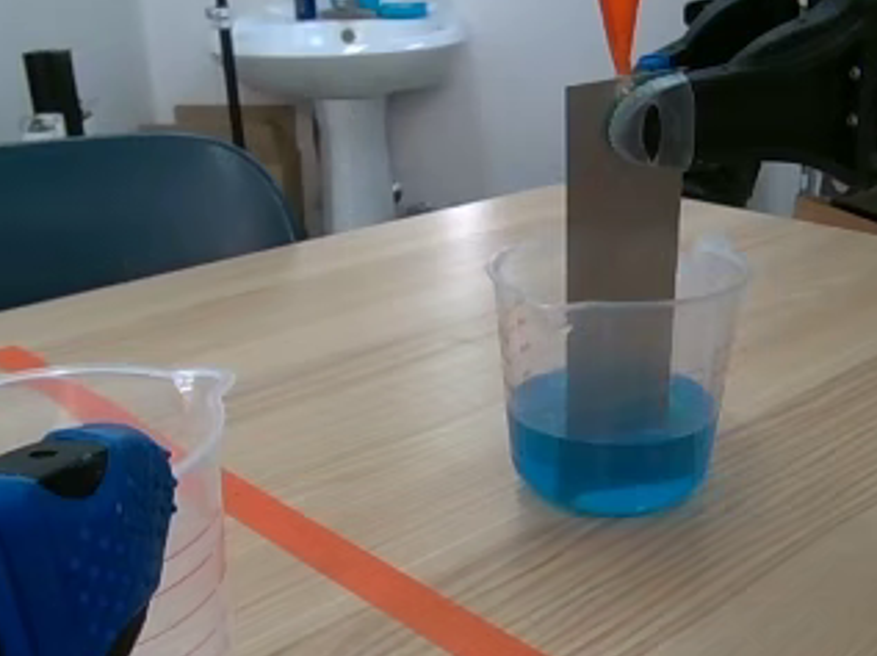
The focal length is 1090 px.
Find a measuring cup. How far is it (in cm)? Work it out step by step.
Position in the image: (612, 458)
Opposite edges: (506, 380), (722, 376)
Apparent span = √((722 - 506)² + (380 - 376)²) = 216 px
True span ≈ 7.6 cm
Distance from the camera = focal length × true span / apparent span = 1090 × 7.6 / 216 = 38.4 cm
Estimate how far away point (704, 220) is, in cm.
79.2
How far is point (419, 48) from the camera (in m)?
2.164
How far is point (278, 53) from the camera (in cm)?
208.8
